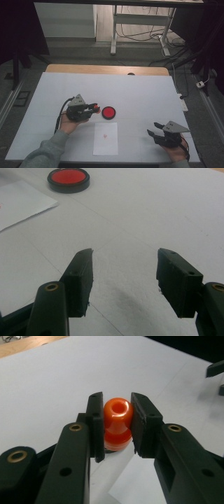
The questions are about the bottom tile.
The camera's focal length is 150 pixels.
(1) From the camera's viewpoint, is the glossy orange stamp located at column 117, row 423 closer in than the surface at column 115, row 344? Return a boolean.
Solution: true
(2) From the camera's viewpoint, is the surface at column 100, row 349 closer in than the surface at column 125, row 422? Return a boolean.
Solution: false
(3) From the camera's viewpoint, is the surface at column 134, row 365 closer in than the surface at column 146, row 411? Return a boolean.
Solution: false
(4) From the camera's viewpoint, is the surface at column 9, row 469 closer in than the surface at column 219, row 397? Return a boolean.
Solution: true
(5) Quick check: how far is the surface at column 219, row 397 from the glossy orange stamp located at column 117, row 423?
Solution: 32.1 centimeters
